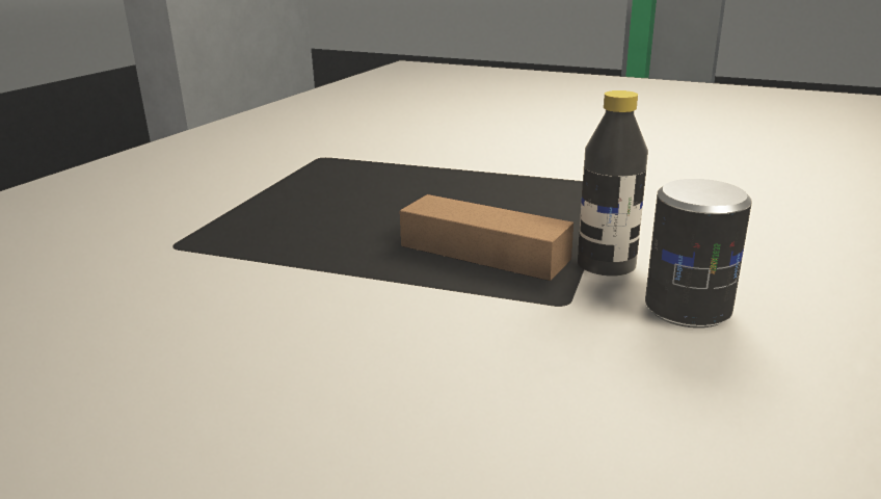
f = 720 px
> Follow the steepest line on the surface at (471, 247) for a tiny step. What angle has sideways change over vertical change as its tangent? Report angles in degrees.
0
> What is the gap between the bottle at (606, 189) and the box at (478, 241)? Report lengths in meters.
0.006
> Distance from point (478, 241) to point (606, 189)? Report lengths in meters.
0.135
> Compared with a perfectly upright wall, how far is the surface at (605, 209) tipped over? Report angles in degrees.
0
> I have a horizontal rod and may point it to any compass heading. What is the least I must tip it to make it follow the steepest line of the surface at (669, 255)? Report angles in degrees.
90
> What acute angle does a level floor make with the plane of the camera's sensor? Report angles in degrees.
65
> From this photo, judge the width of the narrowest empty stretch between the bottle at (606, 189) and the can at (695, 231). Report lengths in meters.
0.041
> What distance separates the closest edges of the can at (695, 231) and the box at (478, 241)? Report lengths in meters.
0.089
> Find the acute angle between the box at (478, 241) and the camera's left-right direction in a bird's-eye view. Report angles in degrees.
31
